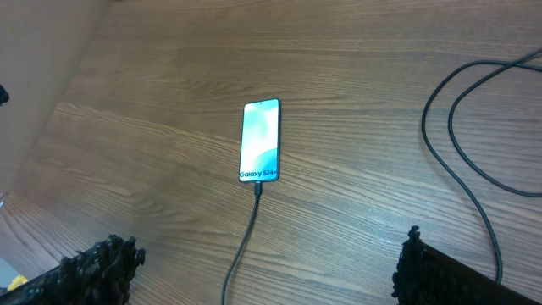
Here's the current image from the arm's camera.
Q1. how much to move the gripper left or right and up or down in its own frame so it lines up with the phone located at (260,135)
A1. Left by 1.8 cm and down by 11.3 cm.

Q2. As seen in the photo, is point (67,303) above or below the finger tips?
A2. Below.

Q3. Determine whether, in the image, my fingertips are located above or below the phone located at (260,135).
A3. Below.

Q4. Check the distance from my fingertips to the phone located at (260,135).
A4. 42.0 cm.

